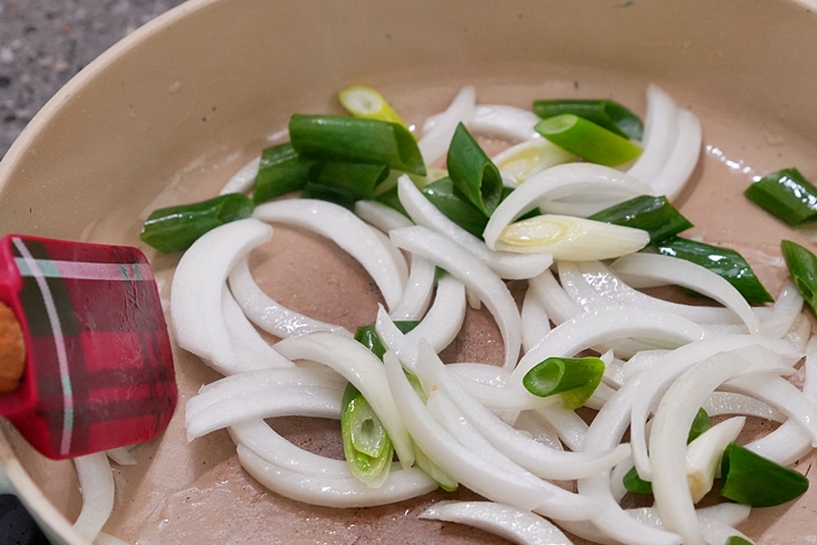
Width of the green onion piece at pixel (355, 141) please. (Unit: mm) 13 mm
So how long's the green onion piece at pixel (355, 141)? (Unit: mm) 41 mm
